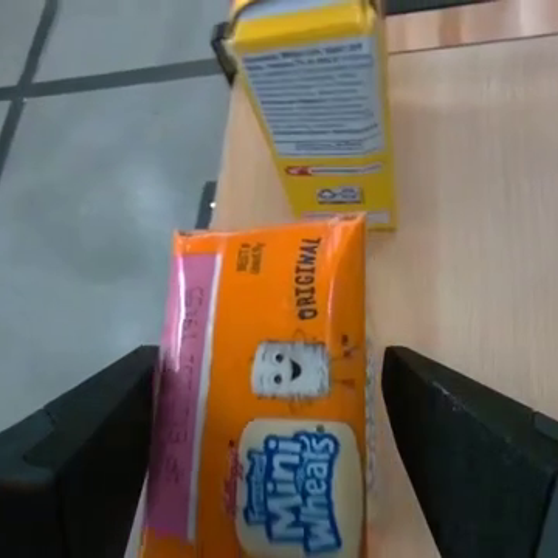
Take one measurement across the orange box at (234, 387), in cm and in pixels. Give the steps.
Real size ~ 3.8 cm
Opposite edges: (157, 387), (365, 387)
Apparent size = 365 - 157 = 208 px
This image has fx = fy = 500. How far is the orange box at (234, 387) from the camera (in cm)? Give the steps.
Distance = focal length * real size / apparent size = 500 * 3.8 / 208 = 9.1 cm
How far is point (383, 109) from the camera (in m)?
0.150
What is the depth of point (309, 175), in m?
0.186
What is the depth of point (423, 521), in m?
0.179
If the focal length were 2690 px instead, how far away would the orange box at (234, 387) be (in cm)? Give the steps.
Distance = focal length * real size / apparent size = 2690 * 3.8 / 208 = 49.1 cm
